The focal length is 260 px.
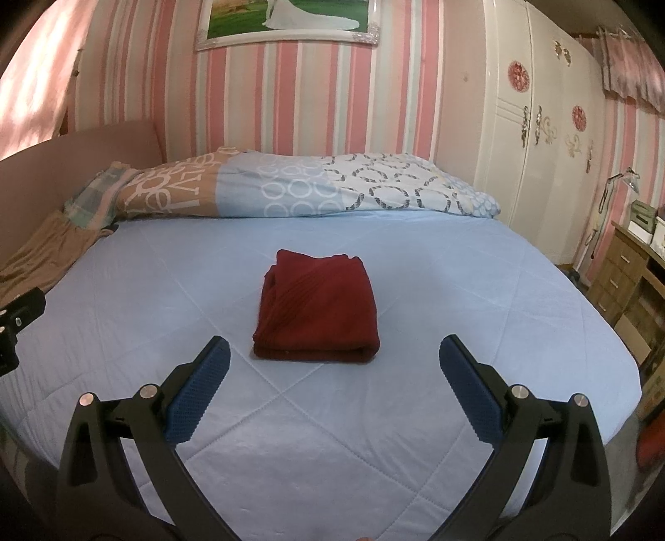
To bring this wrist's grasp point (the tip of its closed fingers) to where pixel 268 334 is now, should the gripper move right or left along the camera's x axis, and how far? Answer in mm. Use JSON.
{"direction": "left", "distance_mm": 105}

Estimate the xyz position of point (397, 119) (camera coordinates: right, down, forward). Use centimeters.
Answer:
(48.5, -109.7, 164.7)

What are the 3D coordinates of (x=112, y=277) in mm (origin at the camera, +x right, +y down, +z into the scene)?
(-649, 30, 554)

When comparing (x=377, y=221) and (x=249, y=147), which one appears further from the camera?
(x=249, y=147)

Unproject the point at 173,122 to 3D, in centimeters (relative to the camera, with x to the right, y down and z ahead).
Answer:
(-124.4, -112.8, 149.4)

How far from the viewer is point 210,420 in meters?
0.289

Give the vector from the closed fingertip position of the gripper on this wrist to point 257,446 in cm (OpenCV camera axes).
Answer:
(-10.0, 19.9, 13.9)

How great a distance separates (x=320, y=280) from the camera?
501mm

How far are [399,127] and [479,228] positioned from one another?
1143 millimetres

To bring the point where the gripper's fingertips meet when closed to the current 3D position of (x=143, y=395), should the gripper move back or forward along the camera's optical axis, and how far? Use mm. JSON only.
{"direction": "back", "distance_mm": 68}

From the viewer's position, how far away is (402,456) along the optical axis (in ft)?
0.865

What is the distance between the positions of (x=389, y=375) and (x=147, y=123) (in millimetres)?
2239

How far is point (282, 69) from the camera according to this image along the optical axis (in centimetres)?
140.2

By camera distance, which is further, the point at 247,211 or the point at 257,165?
the point at 257,165

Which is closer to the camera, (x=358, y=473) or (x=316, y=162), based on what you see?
(x=358, y=473)

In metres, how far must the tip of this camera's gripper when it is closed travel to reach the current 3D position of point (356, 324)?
0.296

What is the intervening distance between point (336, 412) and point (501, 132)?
1648 millimetres

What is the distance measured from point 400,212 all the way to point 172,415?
3.335 ft

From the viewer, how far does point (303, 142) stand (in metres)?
1.710

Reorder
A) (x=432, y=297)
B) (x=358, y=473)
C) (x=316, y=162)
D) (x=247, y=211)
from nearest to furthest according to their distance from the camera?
(x=358, y=473) < (x=432, y=297) < (x=247, y=211) < (x=316, y=162)

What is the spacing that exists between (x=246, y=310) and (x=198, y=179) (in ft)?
2.367

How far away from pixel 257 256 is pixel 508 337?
66.6 cm

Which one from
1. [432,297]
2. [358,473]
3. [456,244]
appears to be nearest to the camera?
[358,473]

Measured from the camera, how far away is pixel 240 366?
1.253 ft

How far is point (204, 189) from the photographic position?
901 mm

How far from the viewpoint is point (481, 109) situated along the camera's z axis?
1.114m

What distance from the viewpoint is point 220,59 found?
1.291m
